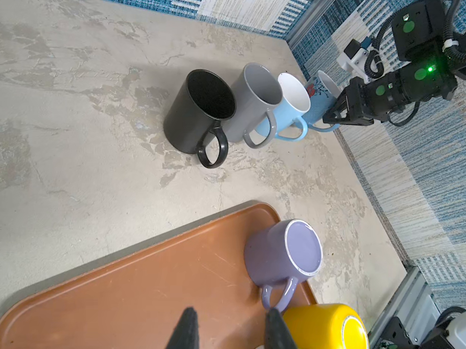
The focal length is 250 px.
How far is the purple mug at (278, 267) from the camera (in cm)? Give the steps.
Real span ≈ 11.1 cm
Opposite edges: (252, 280), (321, 247)
Span in the image = √((321 - 252)² + (280 - 247)²) = 76 px
Depth = focal length × real span / span in the image = 250 × 11.1 / 76 = 36.5 cm
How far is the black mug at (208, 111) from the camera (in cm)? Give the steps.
Real span ≈ 11.8 cm
Opposite edges: (187, 153), (224, 82)
Span in the image = √((224 - 187)² + (153 - 82)²) = 80 px
Depth = focal length × real span / span in the image = 250 × 11.8 / 80 = 36.9 cm
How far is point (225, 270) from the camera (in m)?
0.367
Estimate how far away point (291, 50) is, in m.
0.841
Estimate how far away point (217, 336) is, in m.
0.326
